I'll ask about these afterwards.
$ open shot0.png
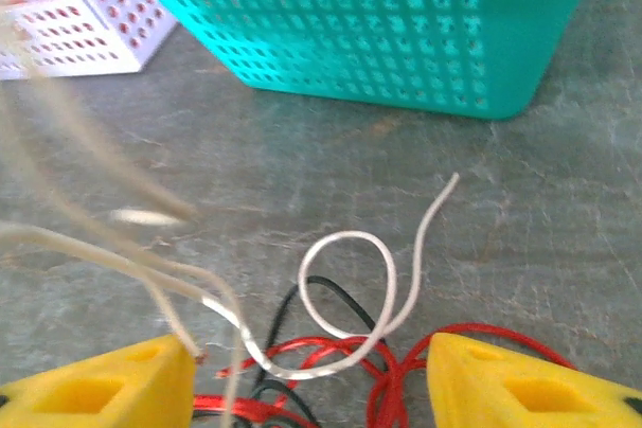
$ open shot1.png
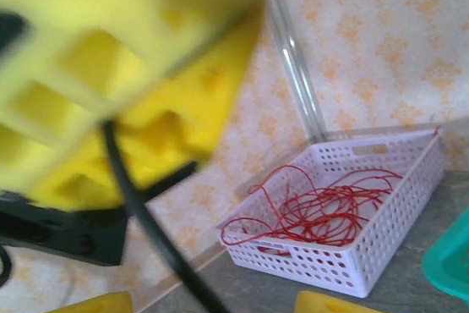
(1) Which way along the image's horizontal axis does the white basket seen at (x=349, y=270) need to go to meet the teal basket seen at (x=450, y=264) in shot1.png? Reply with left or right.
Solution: right
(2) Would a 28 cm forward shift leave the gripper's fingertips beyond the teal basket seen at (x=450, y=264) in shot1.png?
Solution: yes
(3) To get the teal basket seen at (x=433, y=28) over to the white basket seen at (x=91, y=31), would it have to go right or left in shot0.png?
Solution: left
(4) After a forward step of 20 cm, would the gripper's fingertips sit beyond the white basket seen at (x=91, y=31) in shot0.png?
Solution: no
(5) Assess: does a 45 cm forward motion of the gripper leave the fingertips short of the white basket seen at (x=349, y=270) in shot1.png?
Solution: no
